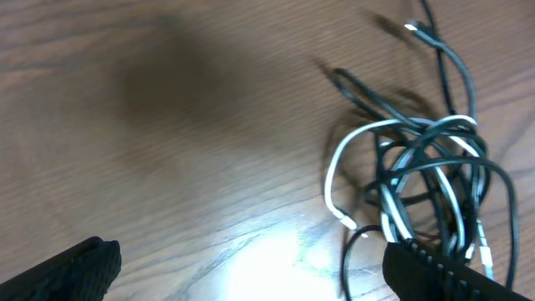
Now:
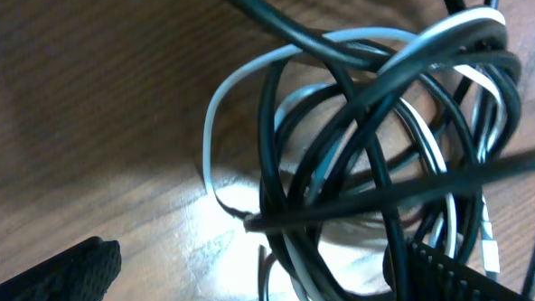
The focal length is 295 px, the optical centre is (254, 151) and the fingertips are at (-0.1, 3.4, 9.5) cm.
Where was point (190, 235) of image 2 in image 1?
[308, 217]
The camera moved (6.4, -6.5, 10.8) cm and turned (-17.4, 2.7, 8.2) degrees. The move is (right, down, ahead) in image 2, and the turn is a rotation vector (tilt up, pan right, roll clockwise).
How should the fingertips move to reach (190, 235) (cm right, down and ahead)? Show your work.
In image 1: (308, 217)
Lens distortion: small
Corrected for the turn = (308, 217) rotated by (17.4, -2.7, -8.2) degrees = (295, 119)
Shift in y = 119 - 235 = -116 px
Pixels from centre = 119 - 151 = -32 px
Depth = (focal length · move down - pixels from centre · move ahead) / shift = (295 · (-6.5) - (-32) · 10.8) / (-116) = (-1917.5 - (-345.6)) / (-116) = -1571.9 / (-116) = 13.6 cm
Right of the camera = (x - centre x) · depth / focal length = (190 - 254) · 13.6 / 295 = -3.0 cm
Down from the camera = (y - centre y) · depth / focal length = (235 - 151) · 13.6 / 295 = 3.9 cm
From the fingertips = (right, down, depth) - fingertips = (-3.0, 3.9, 13.6) - (-0.1, 3.4, 9.5) = (-2.9, 0.5, 4.1) cm
Between the fingers? no
